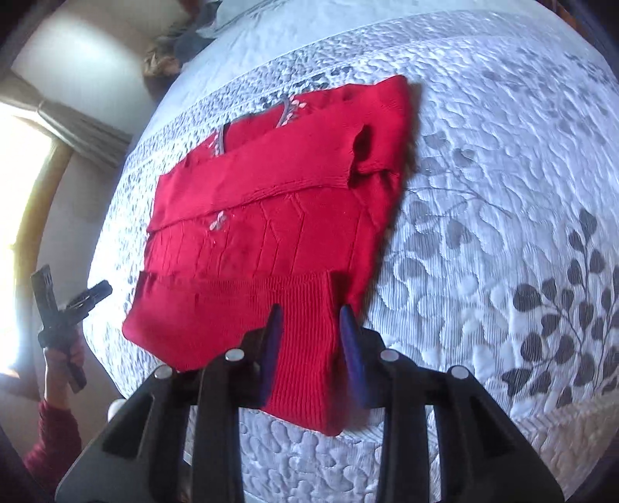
What's the as-the-crow-flies distance from the pale quilted bedspread seen at x=503, y=194 to point x=413, y=134? If something is missing from the image, reply 'None'. -> 0.111 m
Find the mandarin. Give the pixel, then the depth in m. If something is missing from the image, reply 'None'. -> None
distance camera point x=256, y=426 -> 0.190 m
